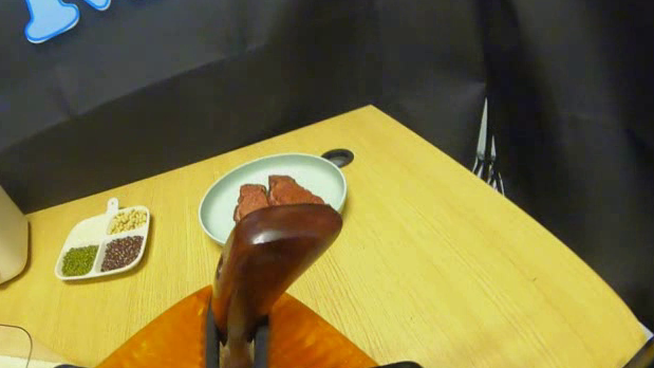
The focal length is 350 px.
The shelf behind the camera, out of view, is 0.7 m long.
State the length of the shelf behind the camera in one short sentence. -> The shelf is 0.7 m long.
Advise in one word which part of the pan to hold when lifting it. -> Handle
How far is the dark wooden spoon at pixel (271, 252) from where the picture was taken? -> Around 0.082m.
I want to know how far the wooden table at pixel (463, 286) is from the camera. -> Around 0.296m.
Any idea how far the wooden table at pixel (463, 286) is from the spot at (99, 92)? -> Around 0.628m.
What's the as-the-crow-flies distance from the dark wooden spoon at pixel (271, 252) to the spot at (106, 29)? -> Around 0.580m.
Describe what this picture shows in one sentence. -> A gripper with orange fingers holds a dark brown wooden utensil over a light wooden table, with a pale pan holding reddish-brown pieces and a white divided dish of beans or grains on it.
